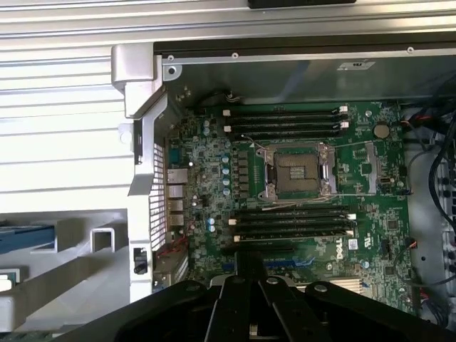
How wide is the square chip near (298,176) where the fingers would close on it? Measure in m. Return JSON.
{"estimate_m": 0.053}

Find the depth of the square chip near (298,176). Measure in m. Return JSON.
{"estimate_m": 0.362}

